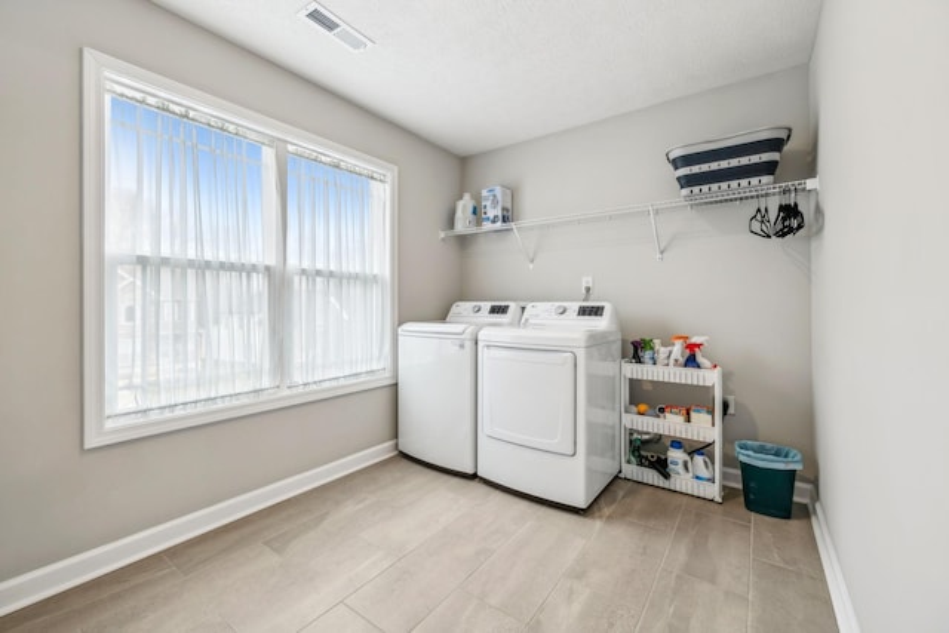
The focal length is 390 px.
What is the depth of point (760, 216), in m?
2.246
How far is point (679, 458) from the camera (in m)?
2.296
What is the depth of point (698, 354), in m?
2.273
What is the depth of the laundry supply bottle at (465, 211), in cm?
329.5
